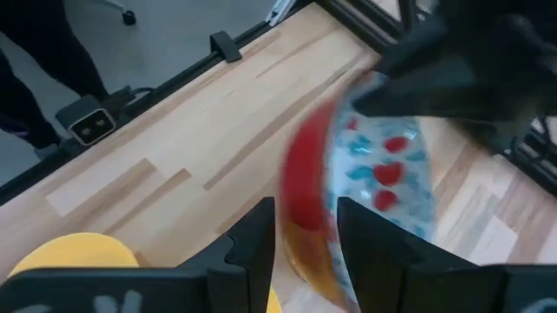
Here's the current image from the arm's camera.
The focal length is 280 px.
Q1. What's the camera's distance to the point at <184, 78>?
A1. about 41.5 centimetres

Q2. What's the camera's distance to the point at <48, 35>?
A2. about 75.5 centimetres

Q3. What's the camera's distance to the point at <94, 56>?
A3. about 134.9 centimetres

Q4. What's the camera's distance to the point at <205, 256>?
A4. about 6.3 centimetres

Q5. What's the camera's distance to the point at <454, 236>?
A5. about 38.8 centimetres

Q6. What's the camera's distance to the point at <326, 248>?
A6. about 9.5 centimetres

